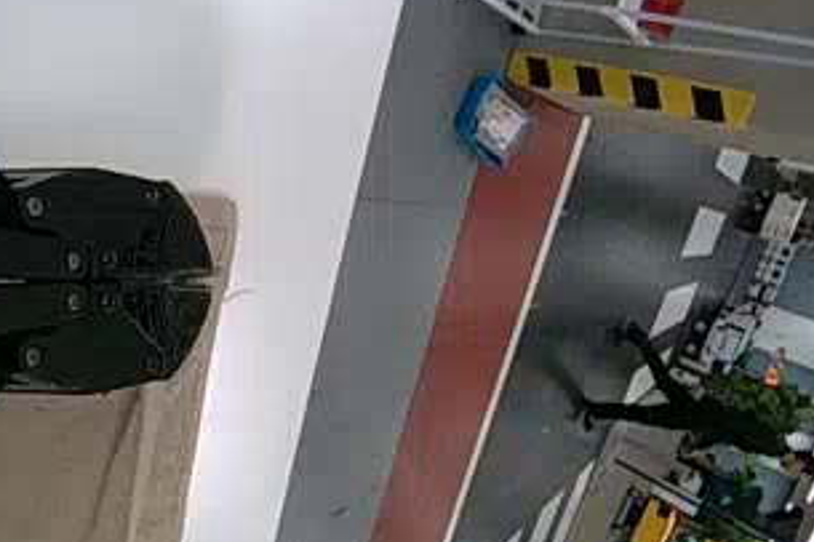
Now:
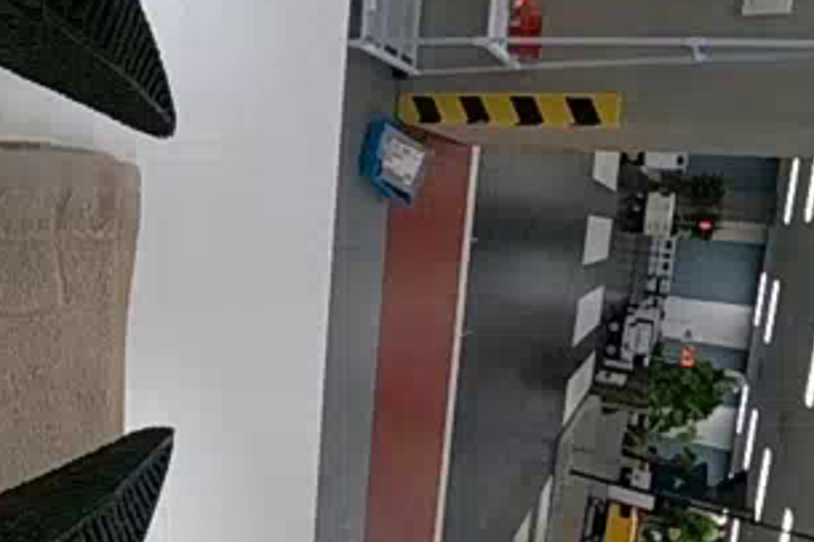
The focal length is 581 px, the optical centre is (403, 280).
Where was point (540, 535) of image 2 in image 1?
[570, 511]
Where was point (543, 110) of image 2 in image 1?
[663, 96]
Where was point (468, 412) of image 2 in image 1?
[520, 382]
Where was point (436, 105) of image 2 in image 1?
[548, 70]
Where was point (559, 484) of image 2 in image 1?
[600, 469]
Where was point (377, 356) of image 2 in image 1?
[437, 312]
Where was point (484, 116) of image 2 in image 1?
[598, 90]
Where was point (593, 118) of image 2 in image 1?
[717, 114]
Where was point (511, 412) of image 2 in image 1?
[565, 390]
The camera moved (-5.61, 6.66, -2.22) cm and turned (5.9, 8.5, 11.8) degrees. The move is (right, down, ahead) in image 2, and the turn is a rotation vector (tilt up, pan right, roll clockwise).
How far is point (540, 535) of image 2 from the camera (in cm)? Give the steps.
Match in image 1: (570, 511)
Lens distortion: small
Corrected for the turn = (570, 511) rotated by (-5.9, -8.5, -11.8) degrees = (535, 542)
Shift in y = 542 - 535 = 7 px, too small to triangulate
Estimated depth ≈ 596.2 cm
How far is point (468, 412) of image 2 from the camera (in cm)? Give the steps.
Match in image 1: (520, 382)
Lens distortion: small
Corrected for the turn = (520, 382) rotated by (-5.9, -8.5, -11.8) degrees = (459, 424)
Shift in y = 424 - 412 = 12 px
Pixels from centre = 424 - 280 = 144 px
Depth = (focal length · move down - pixels from centre · move ahead) / shift = (581 · 6.66 - 144 · (-2.22)) / 12 = (3869.46 - (-319.68)) / 12 = 4189.14 / 12 = 349.1 cm
